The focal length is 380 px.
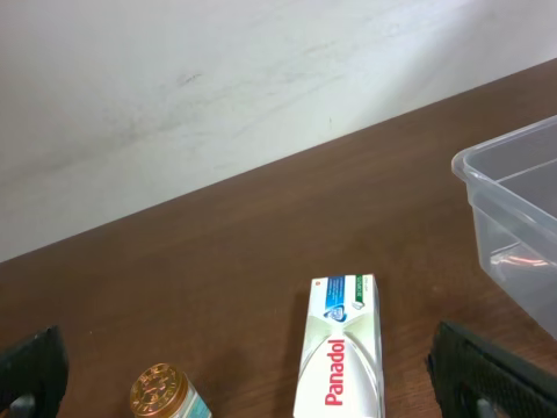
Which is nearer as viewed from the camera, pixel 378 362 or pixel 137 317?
pixel 378 362

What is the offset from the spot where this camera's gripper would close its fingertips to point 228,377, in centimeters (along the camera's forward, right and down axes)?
(20.0, -3.2, 10.0)

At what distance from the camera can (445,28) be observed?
0.580 meters

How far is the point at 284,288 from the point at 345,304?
0.280 feet

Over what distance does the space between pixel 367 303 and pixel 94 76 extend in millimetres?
491

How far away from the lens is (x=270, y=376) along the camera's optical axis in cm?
28.5

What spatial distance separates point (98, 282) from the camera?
1.556ft

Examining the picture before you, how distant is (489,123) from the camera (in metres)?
0.513

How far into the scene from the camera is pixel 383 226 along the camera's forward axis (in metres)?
0.398

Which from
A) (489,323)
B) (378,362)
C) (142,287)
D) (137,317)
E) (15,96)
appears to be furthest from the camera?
(15,96)

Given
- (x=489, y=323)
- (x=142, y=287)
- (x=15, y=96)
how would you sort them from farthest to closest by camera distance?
(x=15, y=96) → (x=142, y=287) → (x=489, y=323)

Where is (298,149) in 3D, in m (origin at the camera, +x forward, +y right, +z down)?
(0.627, 0.032, -0.099)

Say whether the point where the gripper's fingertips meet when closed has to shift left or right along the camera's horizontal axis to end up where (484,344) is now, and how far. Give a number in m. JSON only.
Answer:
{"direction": "right", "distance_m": 0.051}

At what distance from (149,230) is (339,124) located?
0.344 metres

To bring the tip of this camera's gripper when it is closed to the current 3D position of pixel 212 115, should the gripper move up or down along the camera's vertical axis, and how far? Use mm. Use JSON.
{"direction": "up", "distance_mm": 179}

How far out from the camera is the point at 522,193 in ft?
0.982

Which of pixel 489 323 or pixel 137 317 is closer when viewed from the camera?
pixel 489 323

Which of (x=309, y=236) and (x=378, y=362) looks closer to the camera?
(x=378, y=362)

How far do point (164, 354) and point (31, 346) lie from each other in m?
0.283

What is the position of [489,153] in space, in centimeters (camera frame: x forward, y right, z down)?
(28.0, 15.0, -4.0)

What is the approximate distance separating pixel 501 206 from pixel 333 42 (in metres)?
0.415

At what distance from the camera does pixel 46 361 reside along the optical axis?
0.082 meters

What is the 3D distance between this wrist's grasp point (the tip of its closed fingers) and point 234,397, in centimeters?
21.5

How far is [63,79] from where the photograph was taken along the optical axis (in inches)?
20.66

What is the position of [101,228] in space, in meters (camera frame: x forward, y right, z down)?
(0.620, -0.301, 0.033)

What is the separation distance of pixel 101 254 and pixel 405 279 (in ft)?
1.388

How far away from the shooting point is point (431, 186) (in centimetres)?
43.2
